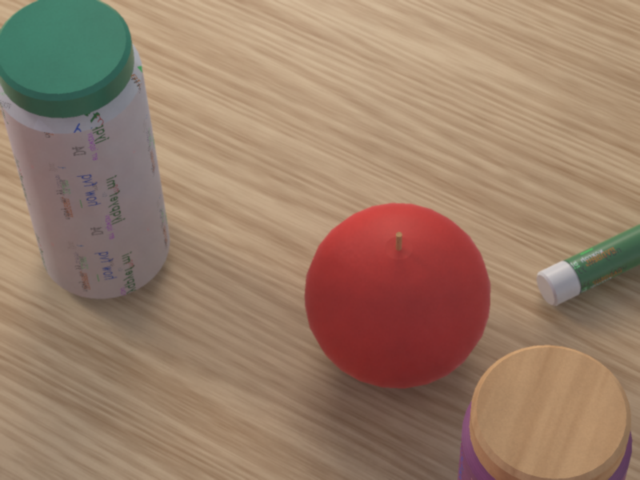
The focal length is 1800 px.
What depth would a depth sensor at the camera report for the jar near (84, 146)?

73.0cm

What's the camera depth reading for point (41, 150)?

73.5cm

Which sits further from the lens, point (420, 374) or point (508, 408)?

point (420, 374)

Kindly provide the distance between the jar near (84, 146) and point (618, 367).

25.9cm

I need the actual distance from point (420, 374) to point (508, 408), not the on-screen one.

11.9cm

How far back from the lens is point (80, 210)?

76.6cm

In this picture, how far from the camera is point (106, 146)?

73.6cm

Distance of point (618, 367) from the lens?

80.6cm

